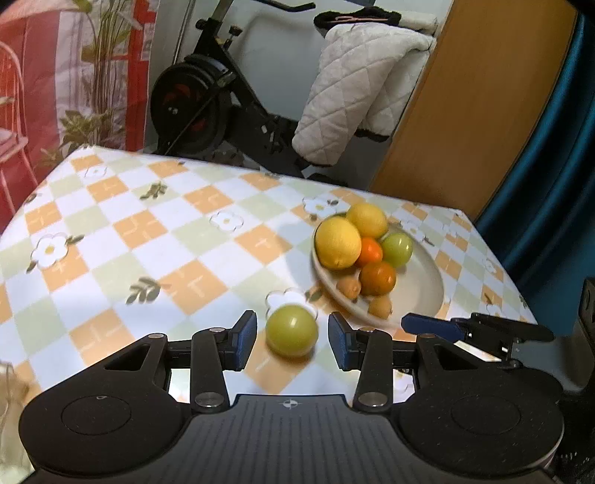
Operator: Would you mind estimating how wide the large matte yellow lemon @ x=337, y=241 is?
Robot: around 5.4 cm
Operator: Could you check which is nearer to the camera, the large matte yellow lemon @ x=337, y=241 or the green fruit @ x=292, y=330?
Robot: the green fruit
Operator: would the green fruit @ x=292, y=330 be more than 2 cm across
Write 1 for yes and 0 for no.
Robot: 1
